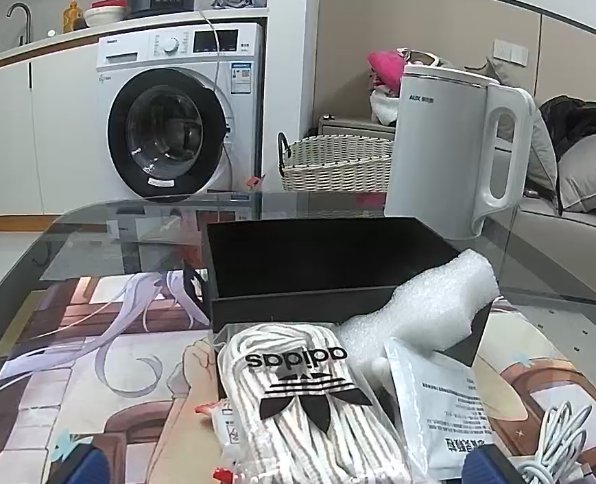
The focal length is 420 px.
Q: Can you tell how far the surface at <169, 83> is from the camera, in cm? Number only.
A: 129.2
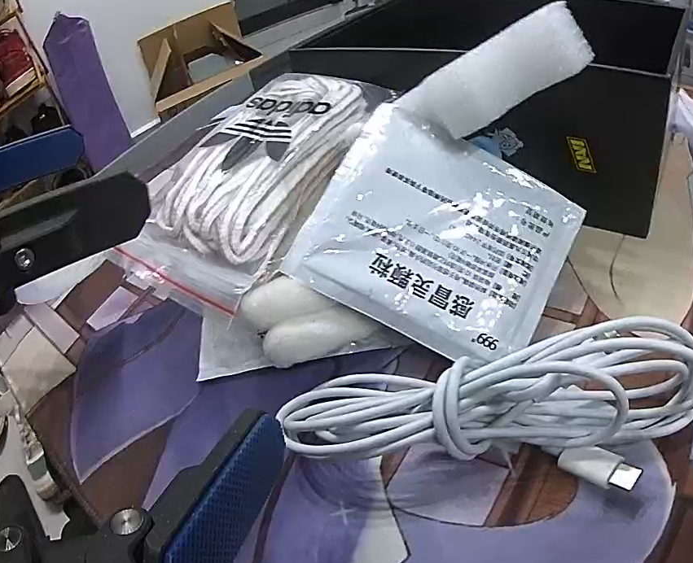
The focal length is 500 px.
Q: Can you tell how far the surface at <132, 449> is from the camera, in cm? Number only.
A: 17.5
